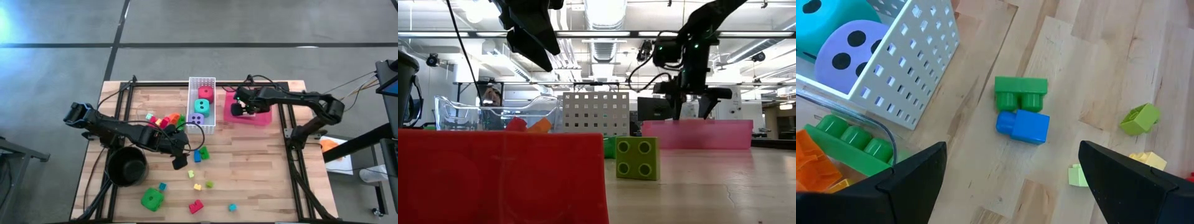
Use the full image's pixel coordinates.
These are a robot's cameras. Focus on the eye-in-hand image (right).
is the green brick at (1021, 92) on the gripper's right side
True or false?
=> true
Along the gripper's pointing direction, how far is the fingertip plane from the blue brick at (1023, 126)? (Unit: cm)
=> 11.4
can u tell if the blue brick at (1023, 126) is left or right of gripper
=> right
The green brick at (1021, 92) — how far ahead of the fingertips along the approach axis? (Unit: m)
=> 0.138
